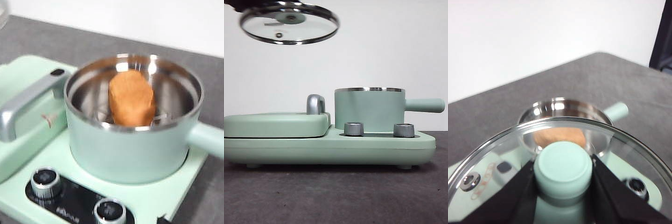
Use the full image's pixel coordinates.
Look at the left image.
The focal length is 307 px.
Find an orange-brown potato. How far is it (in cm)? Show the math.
Location: (131, 97)
Opposite edges: (108, 102), (154, 95)
Size in the image = sqrt((154 - 108)^2 + (102 - 95)^2) = 47 px
True size: about 5.3 cm
Depth = focal length * true size / size in the image = 307 * 5.3 / 47 = 34.6 cm
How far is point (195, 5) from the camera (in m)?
0.66
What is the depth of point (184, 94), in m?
0.37
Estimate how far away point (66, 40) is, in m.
0.80
